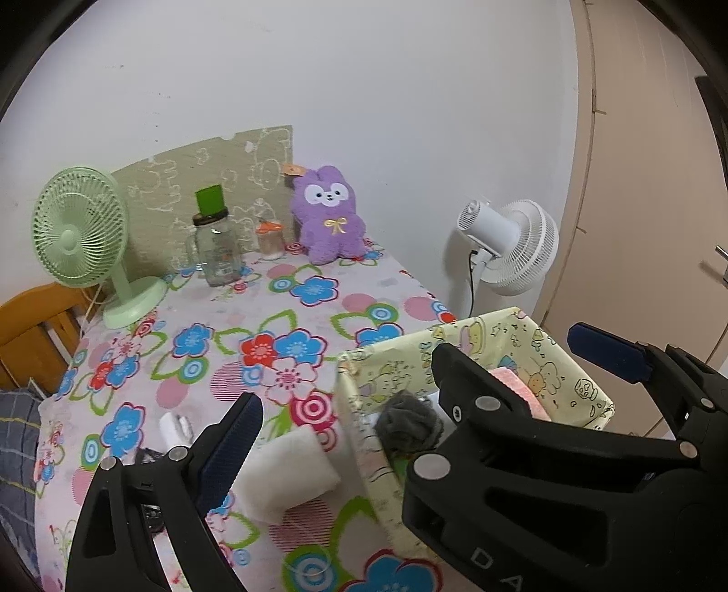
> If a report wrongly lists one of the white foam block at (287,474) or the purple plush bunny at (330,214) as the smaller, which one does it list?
The purple plush bunny.
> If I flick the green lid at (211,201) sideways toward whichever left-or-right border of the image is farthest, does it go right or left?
Right.
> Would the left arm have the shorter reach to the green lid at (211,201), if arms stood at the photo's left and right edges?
Yes.
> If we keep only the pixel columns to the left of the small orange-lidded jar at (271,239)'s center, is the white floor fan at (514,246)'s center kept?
No.
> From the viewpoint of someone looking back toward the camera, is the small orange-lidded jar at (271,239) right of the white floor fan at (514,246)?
Yes.
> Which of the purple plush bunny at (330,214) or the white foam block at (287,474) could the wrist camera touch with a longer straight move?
The purple plush bunny.
